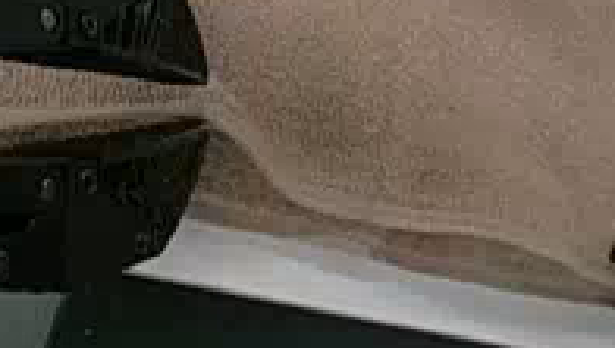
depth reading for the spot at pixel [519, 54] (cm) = 29.8
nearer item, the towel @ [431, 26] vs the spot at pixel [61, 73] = spot at pixel [61, 73]
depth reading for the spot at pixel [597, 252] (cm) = 29.1
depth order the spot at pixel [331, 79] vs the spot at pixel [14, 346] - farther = spot at pixel [14, 346]
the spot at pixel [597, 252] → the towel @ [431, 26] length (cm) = 12.5
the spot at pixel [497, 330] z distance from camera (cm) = 28.4
